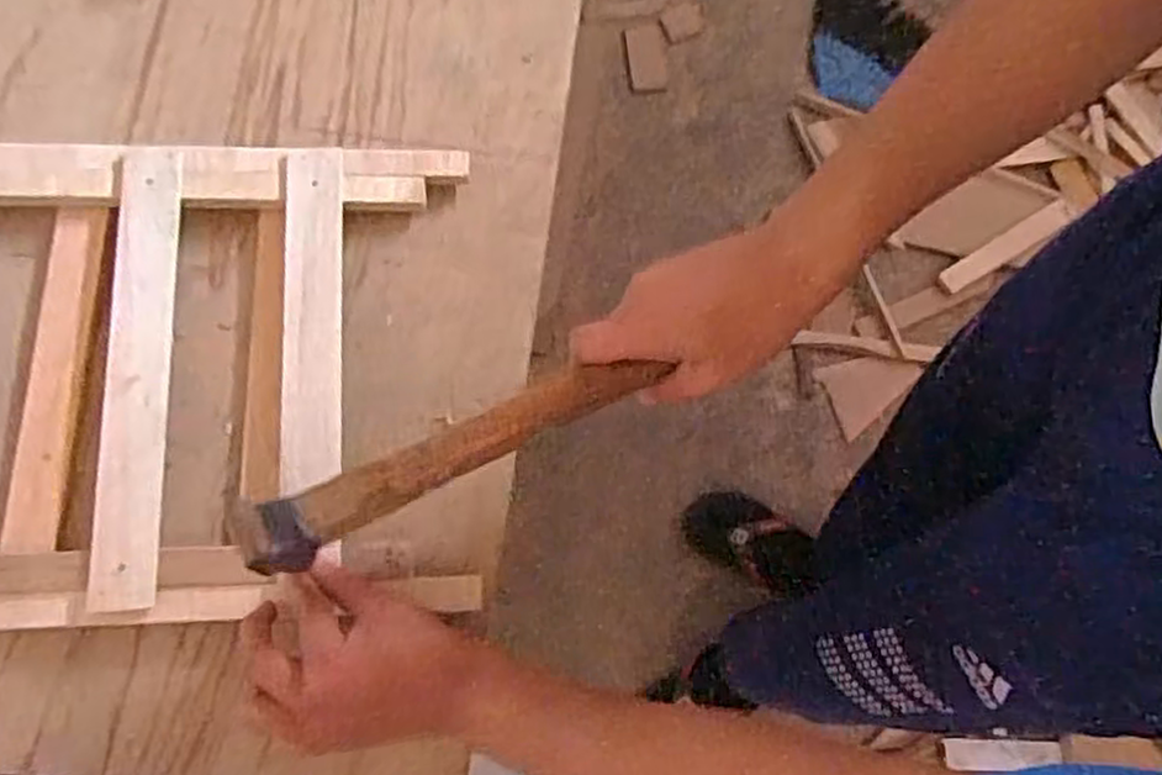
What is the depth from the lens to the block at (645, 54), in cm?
151.9
